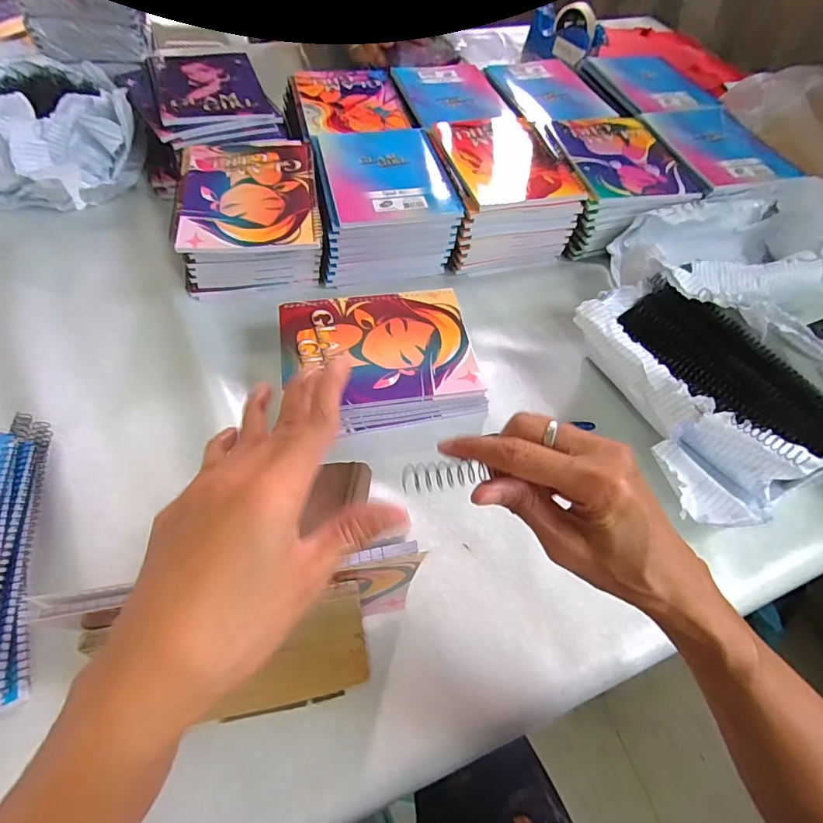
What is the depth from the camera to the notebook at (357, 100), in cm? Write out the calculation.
Edges: (286, 116), (403, 104)
True span across the view ≈ 17.8 cm
Span in the image = √((403 - 286)² + (116 - 104)²) = 118 px
Focal length ≈ 470 px
Depth = focal length × true span / span in the image = 470 × 17.8 / 118 = 70.9 cm
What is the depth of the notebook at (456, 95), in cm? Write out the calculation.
Edges: (391, 69), (508, 112)
True span across the view ≈ 19.6 cm
Span in the image = √((508 - 391)² + (112 - 69)²) = 125 px
Depth = focal length × true span / span in the image = 470 × 19.6 / 125 = 73.7 cm
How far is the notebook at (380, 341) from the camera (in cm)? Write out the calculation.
Edges: (281, 362), (471, 345)
True span across the view ≈ 20.0 cm
Span in the image = √((471 - 281)² + (362 - 345)²) = 191 px
Depth = focal length × true span / span in the image = 470 × 20.0 / 191 = 49.2 cm
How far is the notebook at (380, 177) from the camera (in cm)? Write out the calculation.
Edges: (316, 138), (458, 223)
True span across the view ≈ 20.9 cm
Span in the image = √((458 - 316)² + (223 - 138)²) = 165 px
Depth = focal length × true span / span in the image = 470 × 20.9 / 165 = 59.5 cm
